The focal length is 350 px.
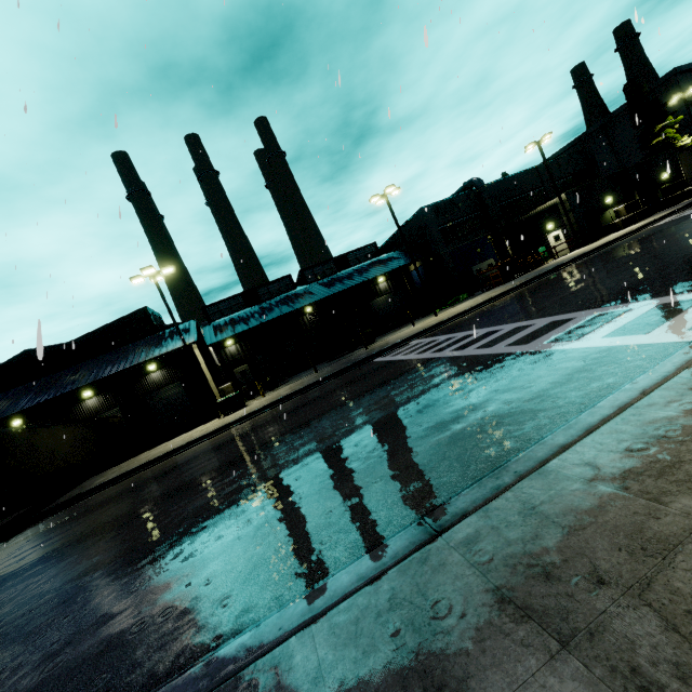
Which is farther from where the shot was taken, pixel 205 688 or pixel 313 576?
pixel 313 576

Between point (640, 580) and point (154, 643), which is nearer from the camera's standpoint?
point (640, 580)

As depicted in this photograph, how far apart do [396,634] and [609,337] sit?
6895 millimetres

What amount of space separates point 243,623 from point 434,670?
2.28 m

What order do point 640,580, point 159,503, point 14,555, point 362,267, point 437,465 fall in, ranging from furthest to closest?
point 362,267, point 14,555, point 159,503, point 437,465, point 640,580

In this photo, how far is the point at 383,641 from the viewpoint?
230 cm

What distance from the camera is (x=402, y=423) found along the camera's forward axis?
23.3 ft

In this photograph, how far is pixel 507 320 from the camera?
13.3m

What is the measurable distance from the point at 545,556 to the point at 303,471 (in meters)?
5.09

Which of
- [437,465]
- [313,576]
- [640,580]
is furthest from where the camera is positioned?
[437,465]

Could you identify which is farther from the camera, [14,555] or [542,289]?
[542,289]

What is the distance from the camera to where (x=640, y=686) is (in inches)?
61.2

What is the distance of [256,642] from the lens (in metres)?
2.72

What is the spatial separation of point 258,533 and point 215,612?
1363mm

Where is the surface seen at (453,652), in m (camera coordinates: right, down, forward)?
(0.63, 1.81, 2.04)

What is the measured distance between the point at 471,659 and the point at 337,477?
404 cm

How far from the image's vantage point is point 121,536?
7820mm

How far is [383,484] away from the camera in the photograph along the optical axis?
195 inches

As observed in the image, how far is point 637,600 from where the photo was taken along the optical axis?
1891 millimetres

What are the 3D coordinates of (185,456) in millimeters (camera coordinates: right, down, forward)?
(-6849, 4727, 14758)

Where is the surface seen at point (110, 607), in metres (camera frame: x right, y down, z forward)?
(-3.33, 3.70, 4.90)

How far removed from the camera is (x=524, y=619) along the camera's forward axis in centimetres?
205

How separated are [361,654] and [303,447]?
6387 millimetres
